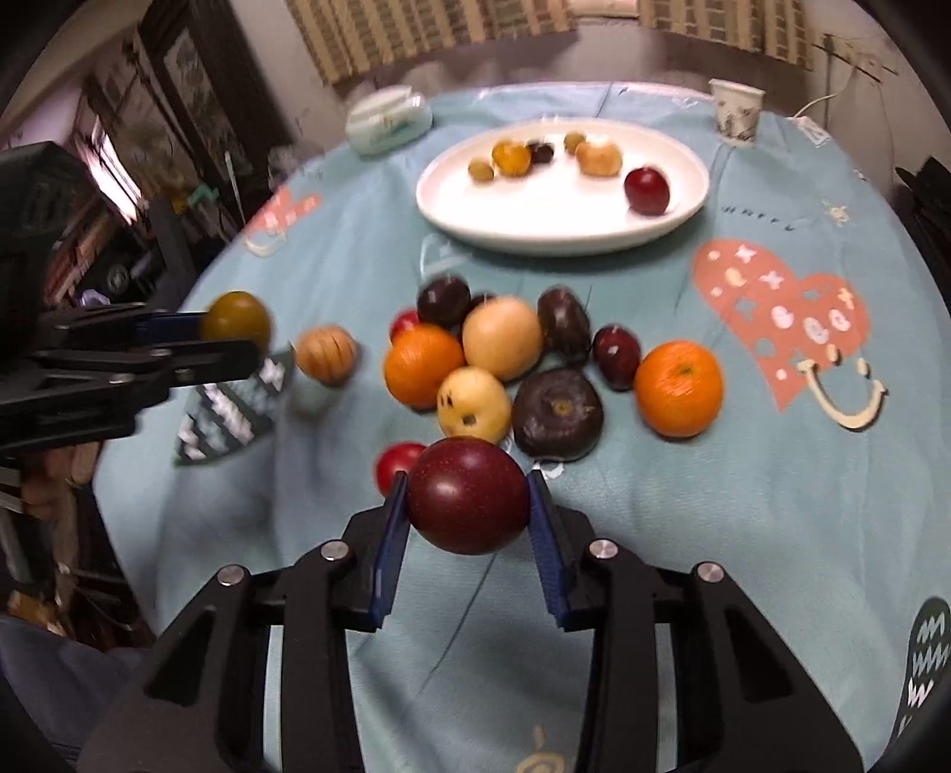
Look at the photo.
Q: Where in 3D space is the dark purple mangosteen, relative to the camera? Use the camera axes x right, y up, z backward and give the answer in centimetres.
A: (4.0, -1.2, -16.5)
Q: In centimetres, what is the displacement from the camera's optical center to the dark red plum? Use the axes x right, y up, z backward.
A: (-0.1, -2.8, -9.5)
